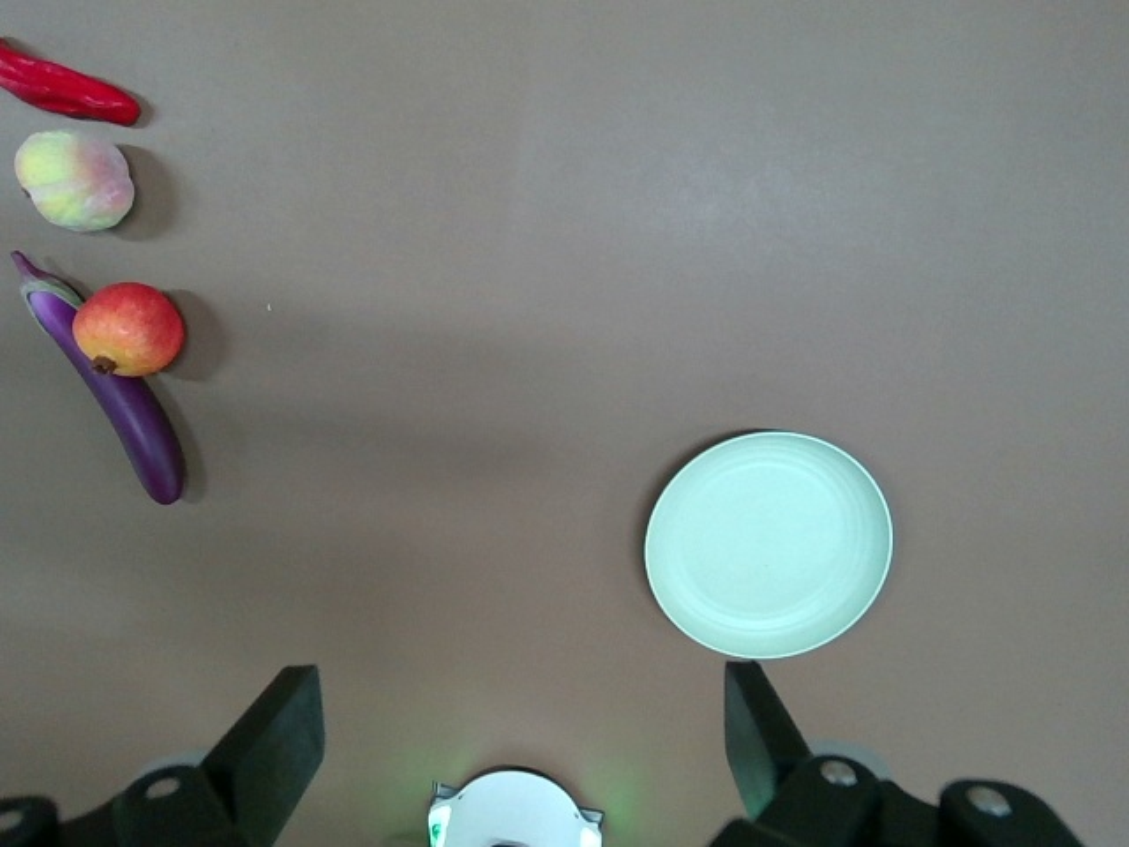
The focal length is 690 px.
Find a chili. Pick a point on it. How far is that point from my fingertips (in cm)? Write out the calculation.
Where the fingertips would meet: pixel (523, 675), depth ≈ 16.4 cm
Chili: pixel (57, 89), depth ≈ 54.7 cm
Ahead = object depth − fingertip depth = 54.7 − 16.4 = 38.3 cm
Right of the fingertips ≈ -40.2 cm
Down from the fingertips ≈ -33.2 cm
Distance = √(ahead² + right² + down²) = √(38.3² + (-40.2)² + (-33.2)²) = 64.7 cm
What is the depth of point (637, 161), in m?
0.57
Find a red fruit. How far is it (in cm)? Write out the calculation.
Position in the image: (127, 327)
Edges: (89, 357), (169, 303)
Size in the image = √((169 − 89)² + (357 − 303)²) = 97 px
True size ≈ 7.9 cm
Distance from the camera = focal length × true size ÷ size in the image = 690 × 7.9 ÷ 97 = 56.2 cm
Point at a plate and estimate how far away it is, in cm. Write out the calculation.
Position in the image: (770, 533)
Edges: (652, 583), (886, 505)
Size in the image = √((886 − 652)² + (583 − 505)²) = 247 px
True size ≈ 22.3 cm
Distance from the camera = focal length × true size ÷ size in the image = 690 × 22.3 ÷ 247 = 62.3 cm
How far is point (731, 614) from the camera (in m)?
0.65
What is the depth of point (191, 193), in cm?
59.3
